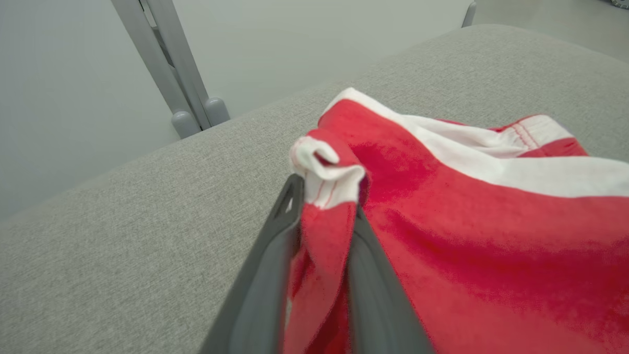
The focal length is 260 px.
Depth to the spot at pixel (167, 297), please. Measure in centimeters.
Around 14.1 cm.
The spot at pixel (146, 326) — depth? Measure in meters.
Close to 0.132 m.
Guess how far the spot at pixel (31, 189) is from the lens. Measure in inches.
The camera is 15.8 in from the spot at pixel (31, 189).
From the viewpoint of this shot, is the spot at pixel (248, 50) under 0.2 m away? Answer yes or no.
no
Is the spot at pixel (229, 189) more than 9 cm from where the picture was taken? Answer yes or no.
yes
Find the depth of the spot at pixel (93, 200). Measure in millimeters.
That's 197 mm.
